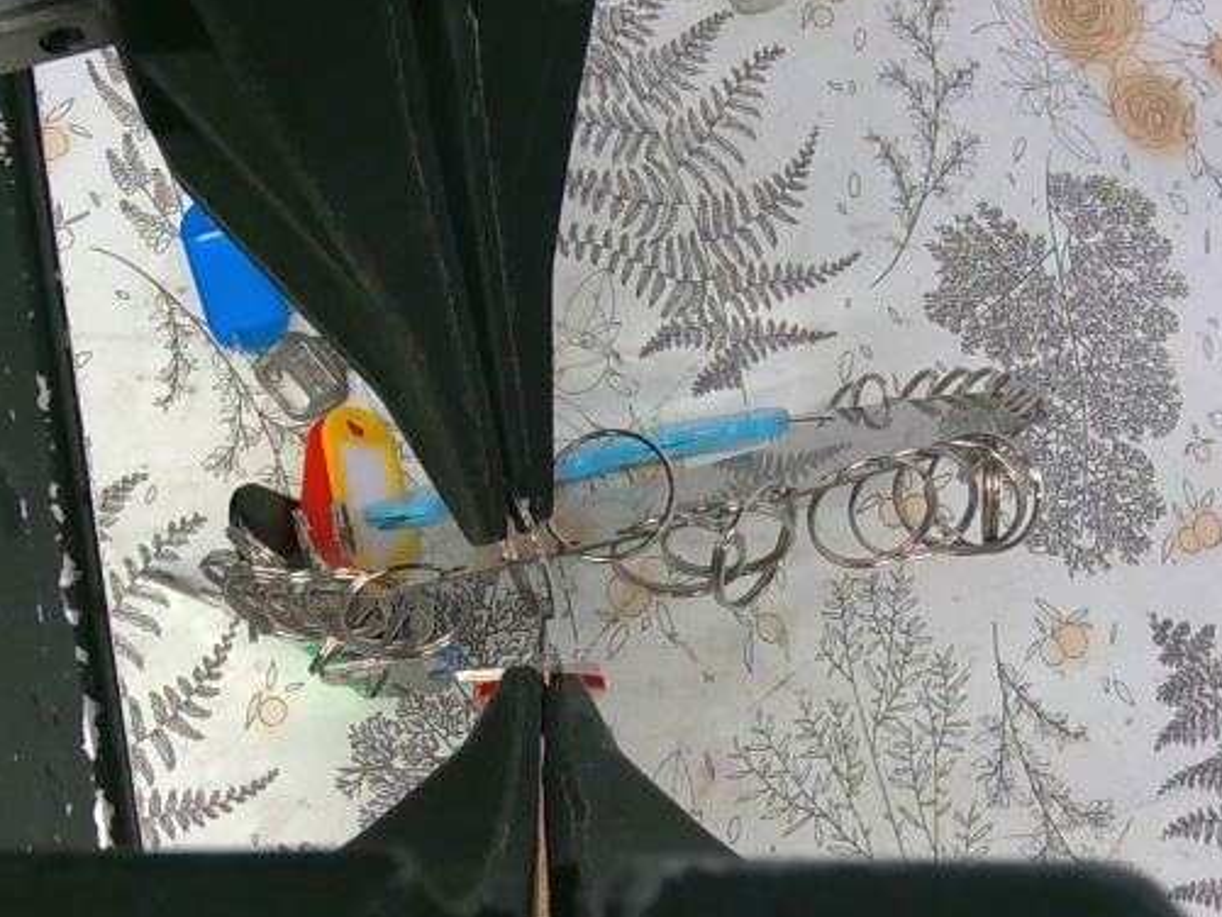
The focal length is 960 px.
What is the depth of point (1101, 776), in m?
0.28
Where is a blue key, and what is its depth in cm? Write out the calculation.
Location: (245, 308)
Edges: (186, 250), (274, 341)
Size in the image = sqrt((274 - 186)^2 + (341 - 250)^2) = 127 px
Physical size: about 3.6 cm
Depth = focal length * physical size / size in the image = 960 * 3.6 / 127 = 27.2 cm
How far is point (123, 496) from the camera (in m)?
0.26
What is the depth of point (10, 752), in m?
0.24
